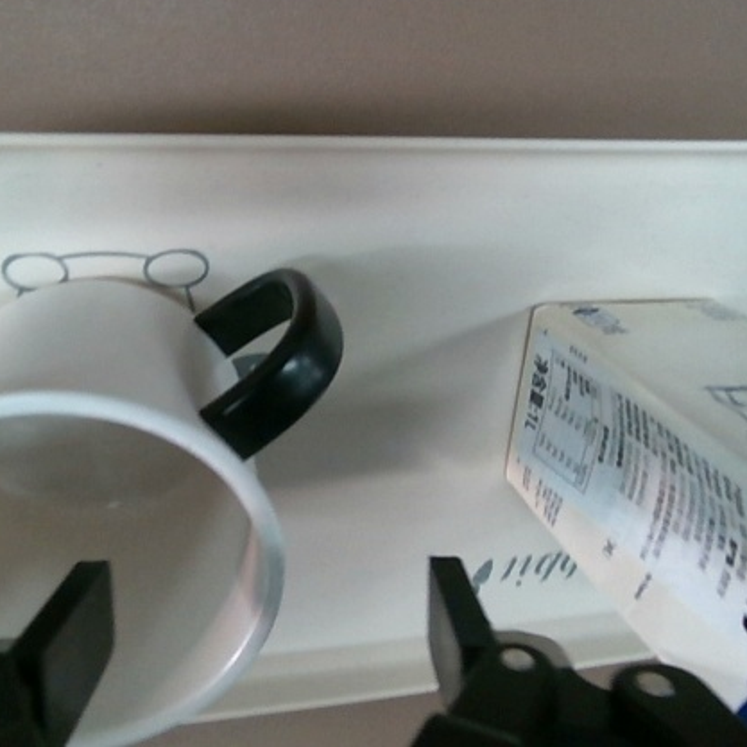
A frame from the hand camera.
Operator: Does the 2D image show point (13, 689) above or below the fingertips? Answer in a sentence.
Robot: In the 2D image, point (13, 689) is below the fingertips.
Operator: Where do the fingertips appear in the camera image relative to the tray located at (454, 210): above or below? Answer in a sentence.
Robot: In the camera image, the fingertips are below the tray located at (454, 210).
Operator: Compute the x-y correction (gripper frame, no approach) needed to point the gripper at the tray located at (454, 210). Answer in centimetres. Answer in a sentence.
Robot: In the gripper's frame, pointing the fingers straight at the tray located at (454, 210) calls for a shift of 5.5 centimetres to the right and 9.3 centimetres up.
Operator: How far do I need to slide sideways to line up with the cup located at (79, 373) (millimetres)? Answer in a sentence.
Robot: The TCP must translate sideways to align with the cup located at (79, 373), by 37 millimetres to the left.
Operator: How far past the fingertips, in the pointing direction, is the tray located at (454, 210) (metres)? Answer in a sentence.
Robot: Only counting the approach direction, the tray located at (454, 210) is forward of the fingertip plane by 0.067 metres.
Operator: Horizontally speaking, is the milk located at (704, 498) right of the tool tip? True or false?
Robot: True
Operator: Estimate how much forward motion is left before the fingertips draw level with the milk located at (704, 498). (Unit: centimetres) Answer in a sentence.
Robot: Depth-wise, along the approach, the milk located at (704, 498) lies in front of the fingers by 0.9 centimetres.
